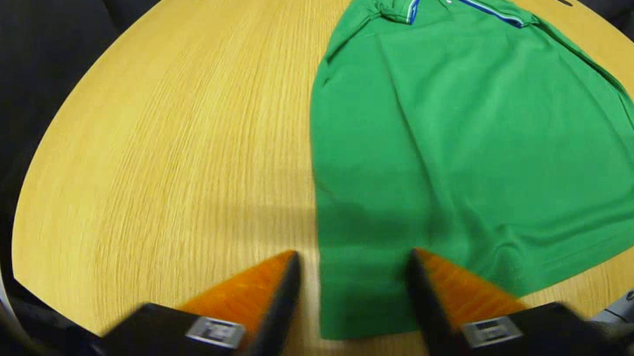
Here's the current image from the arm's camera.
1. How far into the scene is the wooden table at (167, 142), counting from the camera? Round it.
20 cm
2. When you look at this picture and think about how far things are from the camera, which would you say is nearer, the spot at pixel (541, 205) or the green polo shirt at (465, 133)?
The spot at pixel (541, 205)
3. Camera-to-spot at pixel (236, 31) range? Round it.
29 cm
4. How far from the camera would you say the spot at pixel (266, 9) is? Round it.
32 cm
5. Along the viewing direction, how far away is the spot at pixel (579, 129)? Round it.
16 cm
